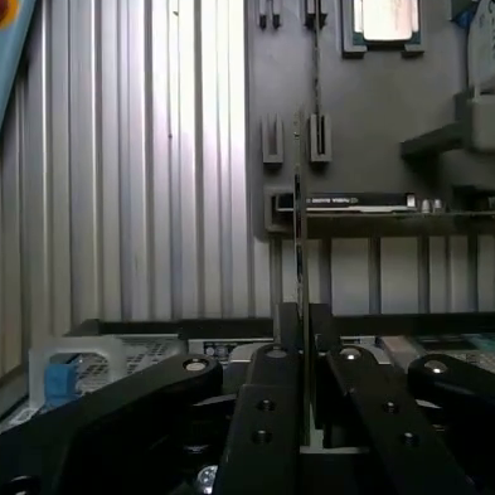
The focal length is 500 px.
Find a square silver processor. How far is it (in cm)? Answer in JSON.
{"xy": [384, 10], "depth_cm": 37.8}
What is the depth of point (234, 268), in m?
0.394
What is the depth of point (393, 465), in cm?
7.2
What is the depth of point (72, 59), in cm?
39.9
